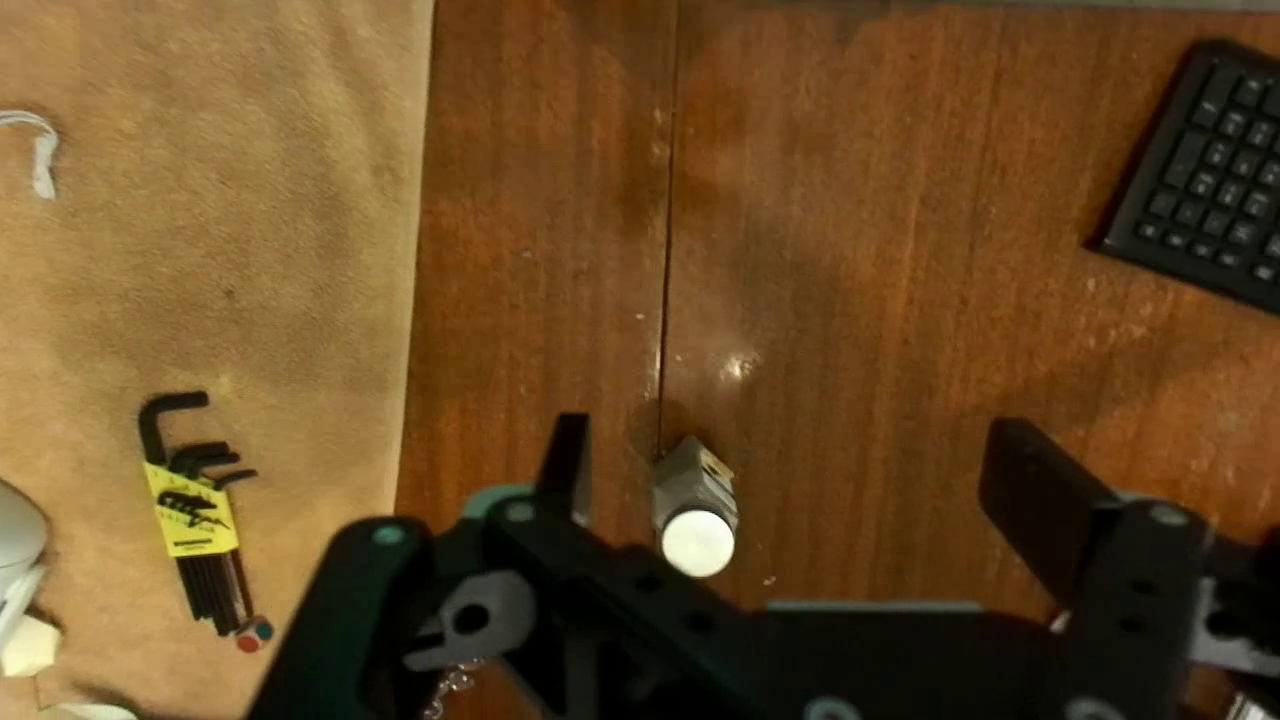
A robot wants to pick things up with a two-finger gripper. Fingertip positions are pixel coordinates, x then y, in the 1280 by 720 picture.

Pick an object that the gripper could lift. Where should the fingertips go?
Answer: [[639, 522], [751, 508]]

